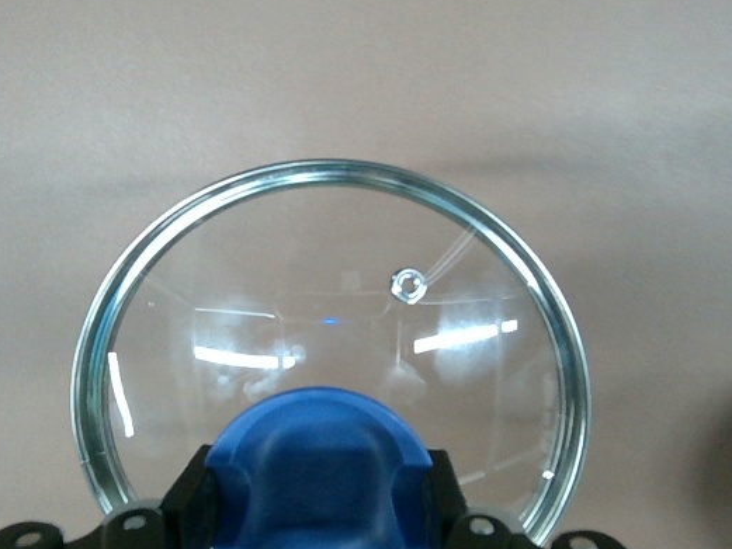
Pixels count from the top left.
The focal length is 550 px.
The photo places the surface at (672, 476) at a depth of 39.9 cm.
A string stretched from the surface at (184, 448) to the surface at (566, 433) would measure 27.7 cm.
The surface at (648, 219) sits 35.8 cm from the camera.
